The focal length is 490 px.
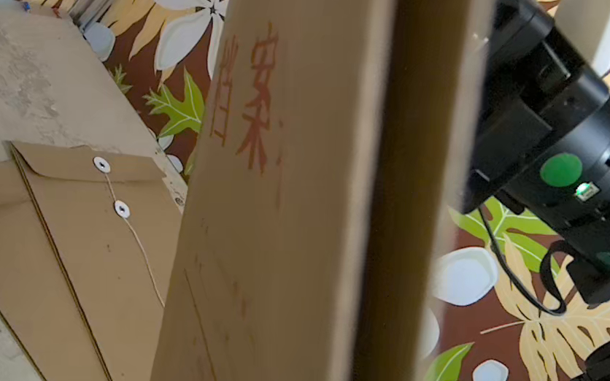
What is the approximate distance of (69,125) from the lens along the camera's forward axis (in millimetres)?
622

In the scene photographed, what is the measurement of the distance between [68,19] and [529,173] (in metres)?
0.84

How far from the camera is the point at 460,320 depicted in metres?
0.78

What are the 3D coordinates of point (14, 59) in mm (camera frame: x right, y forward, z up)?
(-375, 607, 158)

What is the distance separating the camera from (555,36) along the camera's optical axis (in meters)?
0.19

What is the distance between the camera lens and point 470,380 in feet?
2.60

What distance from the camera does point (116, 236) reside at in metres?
0.57

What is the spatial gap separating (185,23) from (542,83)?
2.415ft

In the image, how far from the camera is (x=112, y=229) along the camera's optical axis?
0.57 metres

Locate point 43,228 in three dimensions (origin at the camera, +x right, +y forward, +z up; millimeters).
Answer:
(-270, 488, -36)

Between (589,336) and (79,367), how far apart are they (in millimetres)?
684

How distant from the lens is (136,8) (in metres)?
0.84

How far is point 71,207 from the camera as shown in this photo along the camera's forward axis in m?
0.53

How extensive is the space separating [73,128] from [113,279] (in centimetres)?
21.7

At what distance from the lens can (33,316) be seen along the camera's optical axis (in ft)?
1.39

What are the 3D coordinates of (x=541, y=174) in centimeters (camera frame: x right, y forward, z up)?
(9.3, 20.2, 0.6)
